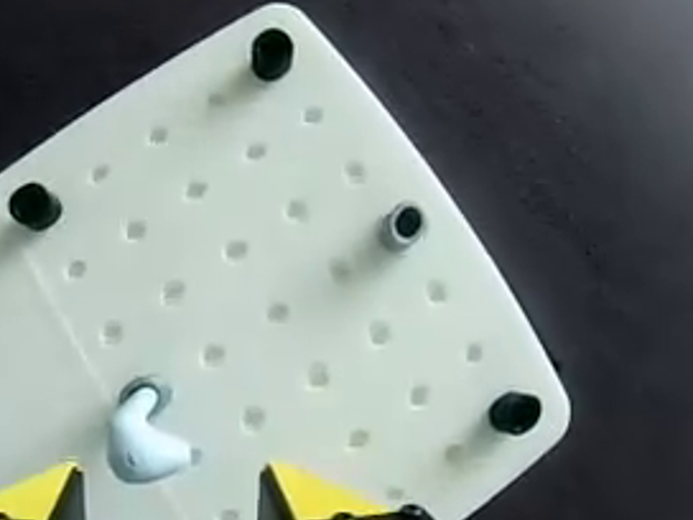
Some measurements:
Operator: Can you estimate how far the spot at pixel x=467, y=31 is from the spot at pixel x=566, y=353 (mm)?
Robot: 110 millimeters
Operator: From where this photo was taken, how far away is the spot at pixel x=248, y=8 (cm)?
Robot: 16.4 centimeters
